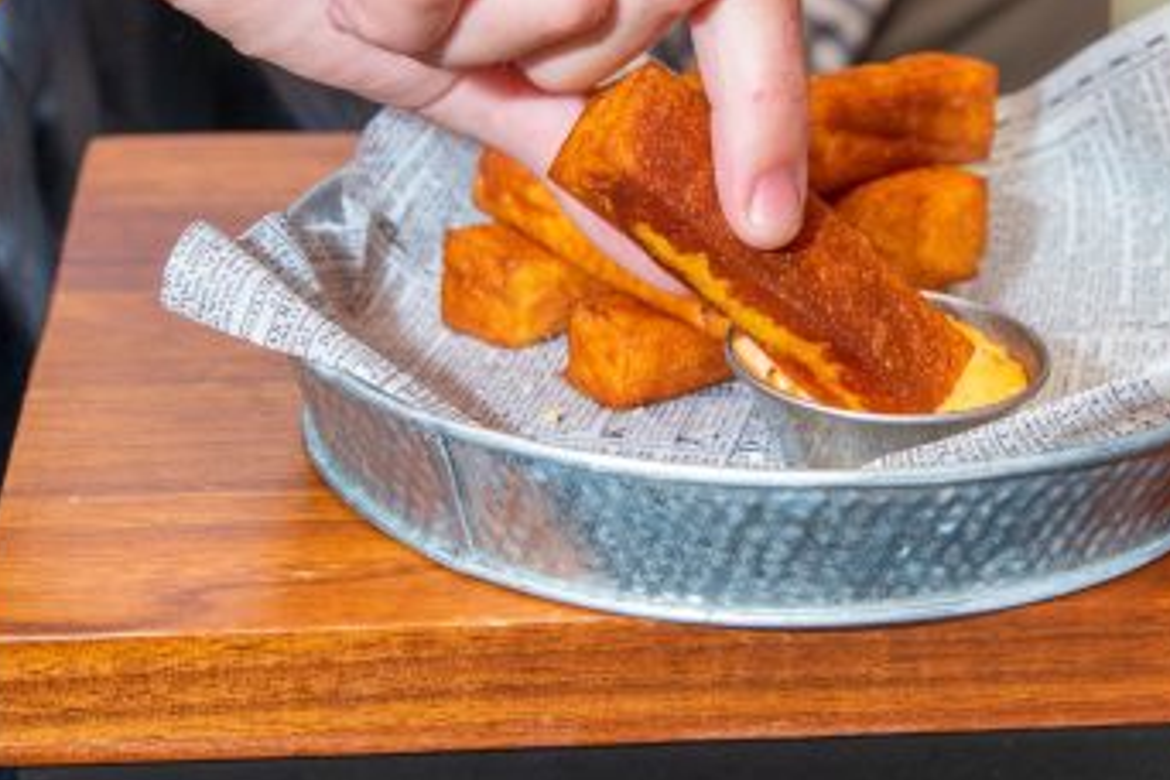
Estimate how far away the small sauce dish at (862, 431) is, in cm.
59.7
